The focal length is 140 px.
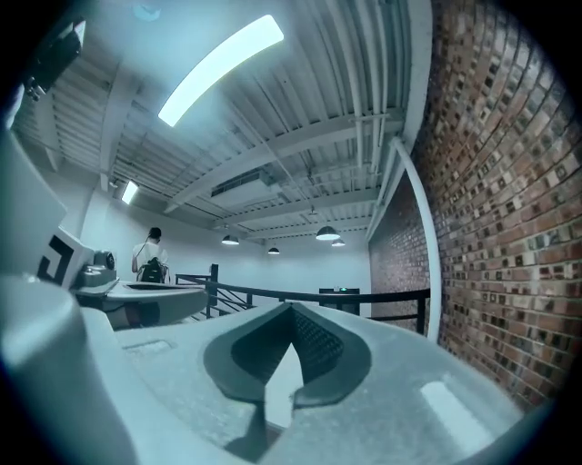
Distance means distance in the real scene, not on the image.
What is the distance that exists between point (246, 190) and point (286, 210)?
1330 millimetres

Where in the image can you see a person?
[154,254]

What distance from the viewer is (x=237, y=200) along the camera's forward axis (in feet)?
9.104

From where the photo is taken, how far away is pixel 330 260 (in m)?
5.529

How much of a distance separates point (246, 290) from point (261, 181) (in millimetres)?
1711

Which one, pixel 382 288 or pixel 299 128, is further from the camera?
pixel 382 288

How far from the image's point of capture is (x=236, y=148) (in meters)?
1.840

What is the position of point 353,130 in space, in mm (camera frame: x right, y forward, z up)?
(679, 1255, 1167)

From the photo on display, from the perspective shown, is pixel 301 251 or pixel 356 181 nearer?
pixel 356 181

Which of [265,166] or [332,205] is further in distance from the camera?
[332,205]

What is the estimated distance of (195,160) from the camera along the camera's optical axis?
194.3cm

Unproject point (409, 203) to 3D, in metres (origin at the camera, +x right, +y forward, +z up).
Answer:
(1.491, 1.423, 0.385)

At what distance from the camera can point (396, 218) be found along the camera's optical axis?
200.2 cm

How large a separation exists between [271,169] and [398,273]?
9.575 feet

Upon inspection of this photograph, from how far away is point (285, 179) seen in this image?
2430mm

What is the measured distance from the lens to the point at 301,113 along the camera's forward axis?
4.466 feet

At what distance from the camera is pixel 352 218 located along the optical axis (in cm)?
457.8

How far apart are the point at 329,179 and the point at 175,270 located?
4.892m
